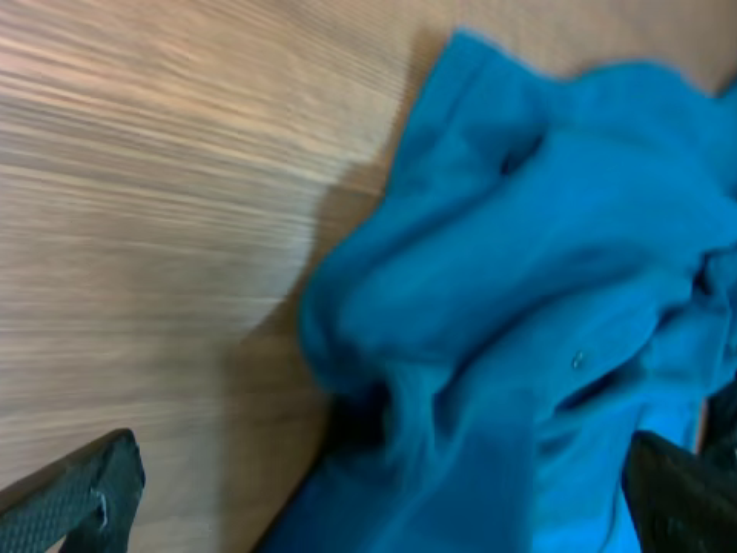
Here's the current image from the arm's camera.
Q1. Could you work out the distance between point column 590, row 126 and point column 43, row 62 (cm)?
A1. around 26.9 cm

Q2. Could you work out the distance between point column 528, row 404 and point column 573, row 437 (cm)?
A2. around 10.0 cm

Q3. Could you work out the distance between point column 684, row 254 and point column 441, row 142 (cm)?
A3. around 26.5 cm

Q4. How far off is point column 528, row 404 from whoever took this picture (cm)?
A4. around 23.0 cm

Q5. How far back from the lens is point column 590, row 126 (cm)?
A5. around 28.9 cm

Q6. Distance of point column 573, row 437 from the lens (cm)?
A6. around 30.5 cm

